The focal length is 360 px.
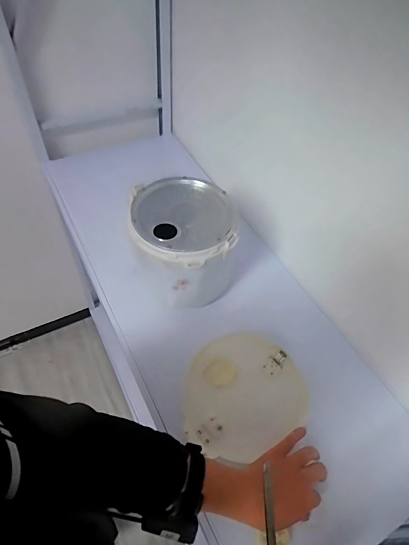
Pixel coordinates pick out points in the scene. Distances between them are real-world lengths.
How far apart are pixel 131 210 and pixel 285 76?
30.71 inches

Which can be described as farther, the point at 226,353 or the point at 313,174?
the point at 313,174

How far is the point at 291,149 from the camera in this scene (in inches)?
52.74

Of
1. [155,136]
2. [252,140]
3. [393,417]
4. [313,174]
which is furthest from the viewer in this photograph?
[313,174]

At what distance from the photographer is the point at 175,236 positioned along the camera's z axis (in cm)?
62.5

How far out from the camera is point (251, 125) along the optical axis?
1.237m

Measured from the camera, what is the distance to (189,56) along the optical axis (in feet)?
3.030

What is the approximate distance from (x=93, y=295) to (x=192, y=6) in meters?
1.253

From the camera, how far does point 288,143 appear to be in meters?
1.319

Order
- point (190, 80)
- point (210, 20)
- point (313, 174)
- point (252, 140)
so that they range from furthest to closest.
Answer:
point (313, 174), point (252, 140), point (190, 80), point (210, 20)

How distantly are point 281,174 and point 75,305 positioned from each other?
1123 mm

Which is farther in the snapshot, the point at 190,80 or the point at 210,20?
the point at 190,80

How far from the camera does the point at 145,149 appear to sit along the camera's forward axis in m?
1.195

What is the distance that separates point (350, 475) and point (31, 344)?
1.704 meters

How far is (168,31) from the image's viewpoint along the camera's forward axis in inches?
33.16

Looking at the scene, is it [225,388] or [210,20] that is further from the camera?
[210,20]

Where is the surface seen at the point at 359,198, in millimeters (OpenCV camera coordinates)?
(613, -294, 1426)

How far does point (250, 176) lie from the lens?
4.545ft

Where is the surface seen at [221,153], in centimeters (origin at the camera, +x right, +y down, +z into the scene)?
(6.2, -42.9, 130.2)

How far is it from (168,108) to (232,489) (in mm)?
972

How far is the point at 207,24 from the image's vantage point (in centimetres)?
85.8

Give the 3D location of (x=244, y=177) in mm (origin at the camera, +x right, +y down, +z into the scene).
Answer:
(155, -367, 1391)

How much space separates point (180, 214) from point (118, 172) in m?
0.673
